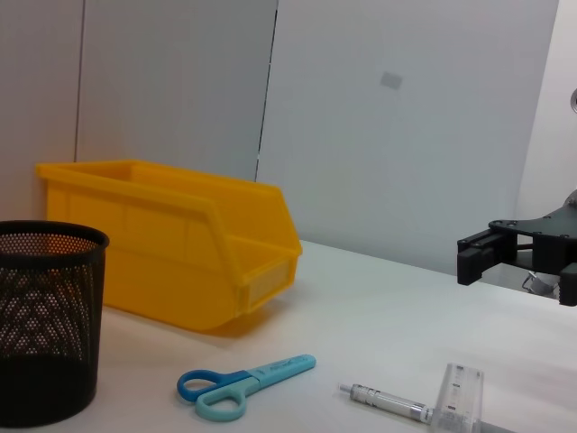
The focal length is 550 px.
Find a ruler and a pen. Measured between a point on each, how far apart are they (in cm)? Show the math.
Ruler: pixel (455, 397), depth: about 42.4 cm
Pen: pixel (388, 399), depth: about 39.1 cm
Gap across the image: about 5.9 cm
Depth gap = 42.4 - 39.1 = 3.3 cm
Distance = sqrt(gap across the image^2 + depth gap^2) = sqrt(5.9^2 + 3.3^2) = 6.8 cm
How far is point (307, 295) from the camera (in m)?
0.61
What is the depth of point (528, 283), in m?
1.90
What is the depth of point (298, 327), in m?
0.52
